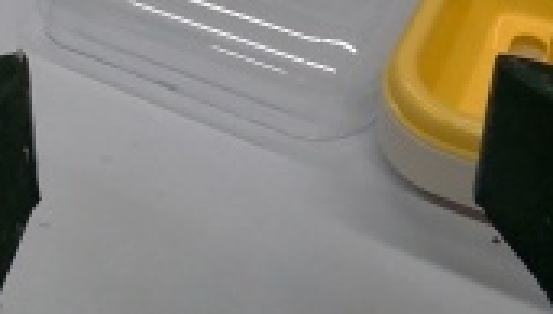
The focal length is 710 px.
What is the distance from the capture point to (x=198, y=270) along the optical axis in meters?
0.190

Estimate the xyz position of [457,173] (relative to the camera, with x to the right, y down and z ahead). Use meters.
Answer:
(0.043, 0.003, 0.179)

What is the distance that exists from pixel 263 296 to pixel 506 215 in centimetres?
9.7

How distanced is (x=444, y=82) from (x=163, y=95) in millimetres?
87

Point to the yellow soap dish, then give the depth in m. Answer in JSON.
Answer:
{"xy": [483, 11], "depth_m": 0.224}

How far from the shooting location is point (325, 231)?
196mm

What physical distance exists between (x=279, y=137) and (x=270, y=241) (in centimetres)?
3.5

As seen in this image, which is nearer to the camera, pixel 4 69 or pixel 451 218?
pixel 4 69

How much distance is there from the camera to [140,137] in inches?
8.50

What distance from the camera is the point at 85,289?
187mm

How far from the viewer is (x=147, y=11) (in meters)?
0.250

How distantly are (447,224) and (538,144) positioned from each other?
0.353ft

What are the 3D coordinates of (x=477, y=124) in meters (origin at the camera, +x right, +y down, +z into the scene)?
(0.046, -0.008, 0.170)

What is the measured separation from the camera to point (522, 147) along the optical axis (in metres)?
0.095

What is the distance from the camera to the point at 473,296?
0.607 feet

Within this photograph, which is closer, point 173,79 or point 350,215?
point 350,215

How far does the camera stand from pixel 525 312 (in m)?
0.183

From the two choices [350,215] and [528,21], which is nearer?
[350,215]
